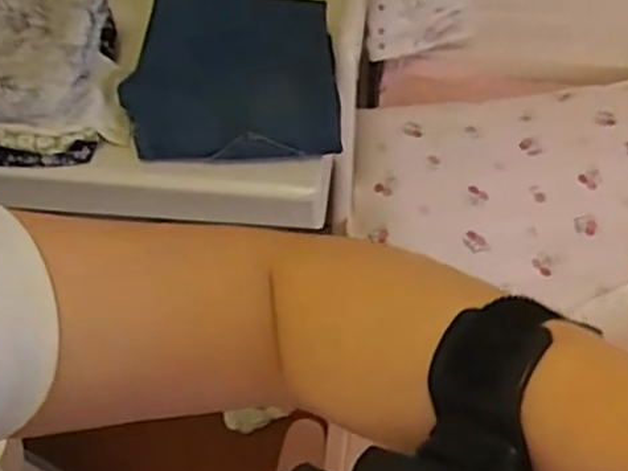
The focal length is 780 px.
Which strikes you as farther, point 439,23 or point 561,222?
point 439,23

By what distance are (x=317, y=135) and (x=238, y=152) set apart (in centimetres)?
9.9

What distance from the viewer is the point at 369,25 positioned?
4.009 feet

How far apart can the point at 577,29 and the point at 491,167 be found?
1.010 ft

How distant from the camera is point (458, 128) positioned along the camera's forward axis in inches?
46.14

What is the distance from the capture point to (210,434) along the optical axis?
149.1 centimetres

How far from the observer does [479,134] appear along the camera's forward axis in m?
1.16

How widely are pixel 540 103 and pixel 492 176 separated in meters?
0.17

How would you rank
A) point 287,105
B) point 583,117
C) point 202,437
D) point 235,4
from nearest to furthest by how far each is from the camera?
point 287,105
point 235,4
point 583,117
point 202,437

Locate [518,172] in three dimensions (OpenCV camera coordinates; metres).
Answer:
(0.299, -0.091, 1.124)

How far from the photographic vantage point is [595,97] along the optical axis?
3.964ft

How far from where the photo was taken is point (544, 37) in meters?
1.27

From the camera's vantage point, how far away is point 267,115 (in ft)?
2.90

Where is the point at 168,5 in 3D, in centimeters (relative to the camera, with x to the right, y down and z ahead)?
(-18.6, -29.4, 103.1)

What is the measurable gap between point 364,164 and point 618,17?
1.560ft

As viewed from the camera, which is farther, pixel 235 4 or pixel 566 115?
pixel 566 115

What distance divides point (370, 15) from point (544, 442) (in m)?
1.06

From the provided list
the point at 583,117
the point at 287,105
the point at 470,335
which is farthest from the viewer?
the point at 583,117

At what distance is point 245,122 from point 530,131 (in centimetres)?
49.0

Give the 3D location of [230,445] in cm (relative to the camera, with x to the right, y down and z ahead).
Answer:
(-15.9, 40.1, 148.3)

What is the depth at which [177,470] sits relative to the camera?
1.48 metres

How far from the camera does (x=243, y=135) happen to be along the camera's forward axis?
2.896ft

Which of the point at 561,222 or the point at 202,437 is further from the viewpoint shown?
the point at 202,437
